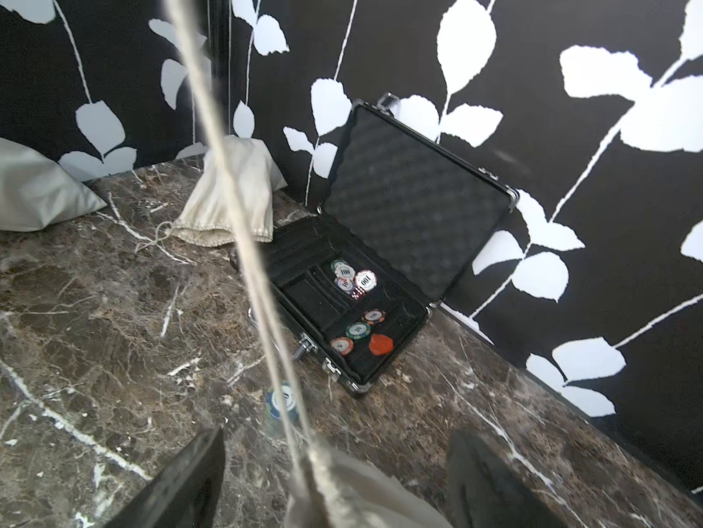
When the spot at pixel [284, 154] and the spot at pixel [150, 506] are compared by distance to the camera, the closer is the spot at pixel [150, 506].
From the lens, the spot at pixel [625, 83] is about 36.0 cm away.
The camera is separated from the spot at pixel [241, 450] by 32.0 cm.
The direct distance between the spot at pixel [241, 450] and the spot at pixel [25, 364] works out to 26.2 cm.
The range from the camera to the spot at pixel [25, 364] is 30.6 cm.
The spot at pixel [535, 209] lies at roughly 46.0 cm from the camera.
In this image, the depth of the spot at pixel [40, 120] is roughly 46.9 cm.
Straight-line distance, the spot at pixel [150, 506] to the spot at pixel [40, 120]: 69.2 cm.
